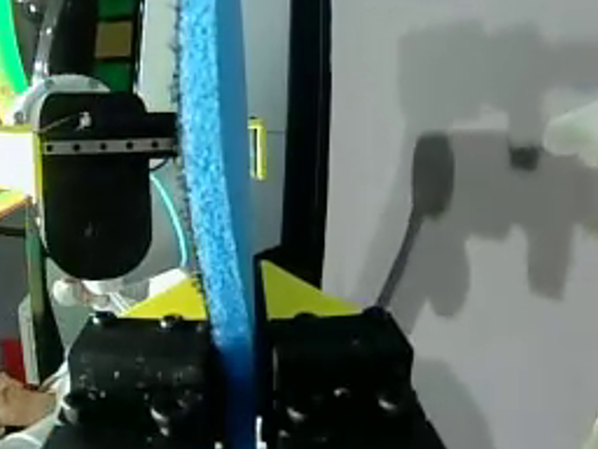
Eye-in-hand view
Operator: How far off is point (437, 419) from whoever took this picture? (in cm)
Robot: ~54.6 centimeters
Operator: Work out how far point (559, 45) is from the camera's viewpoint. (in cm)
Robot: ~33.6 centimeters
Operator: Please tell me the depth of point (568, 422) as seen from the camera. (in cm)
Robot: ~33.7 centimeters
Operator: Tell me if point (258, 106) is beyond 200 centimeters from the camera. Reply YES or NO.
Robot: YES
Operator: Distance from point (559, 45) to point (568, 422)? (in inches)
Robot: ~11.8 inches
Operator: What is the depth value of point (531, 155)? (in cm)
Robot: ~38.9 centimeters
